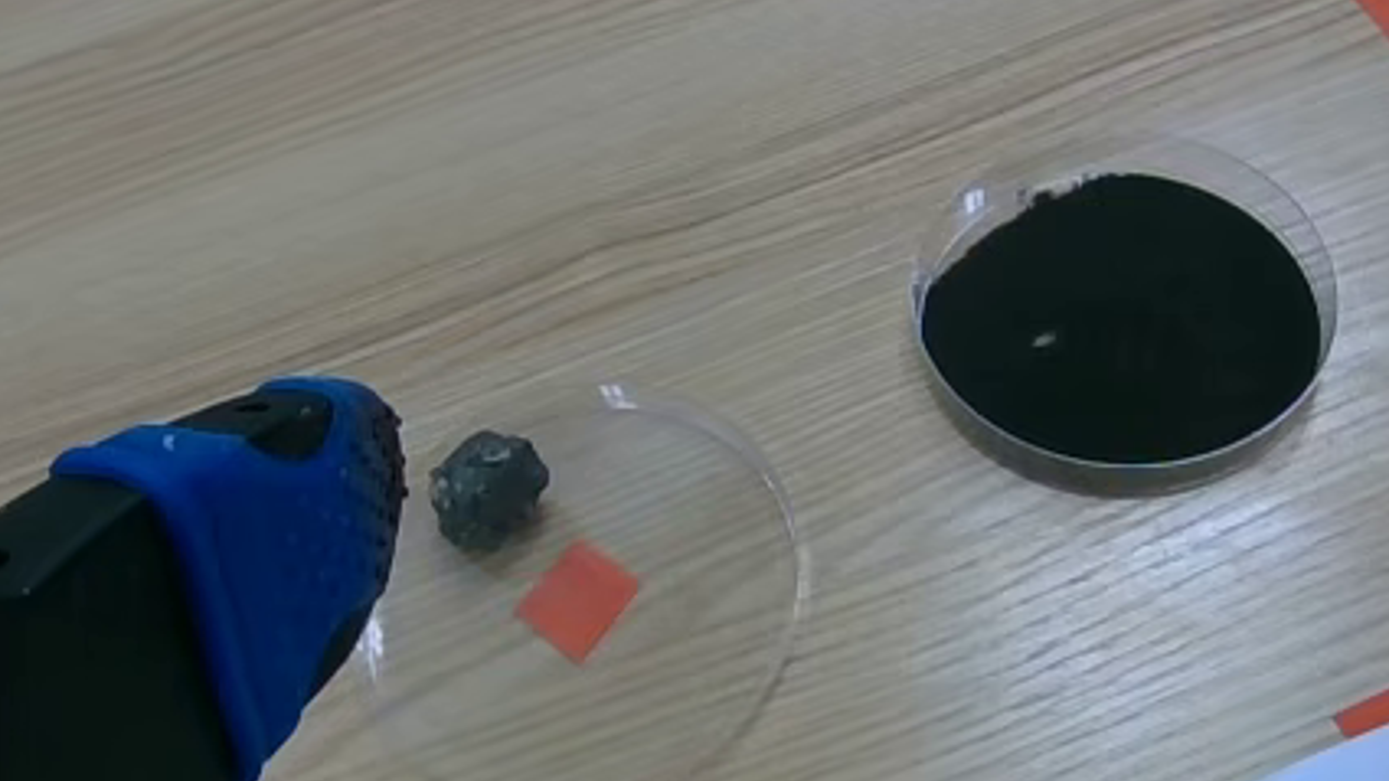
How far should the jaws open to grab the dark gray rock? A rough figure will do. Around 25 millimeters
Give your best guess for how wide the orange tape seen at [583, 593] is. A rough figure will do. Around 21 millimeters
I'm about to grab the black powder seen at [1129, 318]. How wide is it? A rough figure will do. Around 83 millimeters
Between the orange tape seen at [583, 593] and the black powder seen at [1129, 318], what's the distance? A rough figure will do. Around 129 millimeters
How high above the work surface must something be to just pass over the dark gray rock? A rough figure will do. Around 22 millimeters
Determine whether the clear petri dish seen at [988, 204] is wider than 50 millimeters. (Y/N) Y
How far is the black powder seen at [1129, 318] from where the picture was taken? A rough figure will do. Around 277 millimeters
